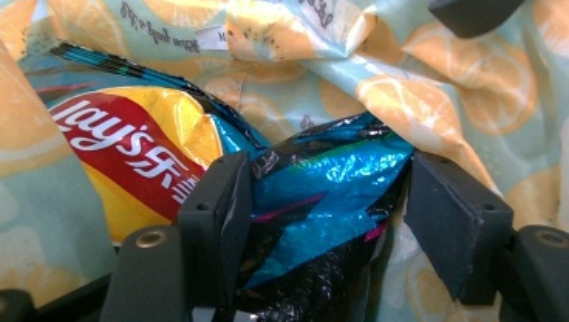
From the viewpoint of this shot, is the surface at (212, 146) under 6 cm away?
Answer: No.
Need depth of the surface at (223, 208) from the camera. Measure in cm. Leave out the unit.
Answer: 7.2
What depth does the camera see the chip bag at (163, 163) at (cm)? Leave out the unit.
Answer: 10.5
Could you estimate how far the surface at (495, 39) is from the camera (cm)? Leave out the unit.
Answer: 10.3
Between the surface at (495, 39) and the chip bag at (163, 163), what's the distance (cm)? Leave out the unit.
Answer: 11.2
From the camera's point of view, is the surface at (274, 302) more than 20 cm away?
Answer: No.
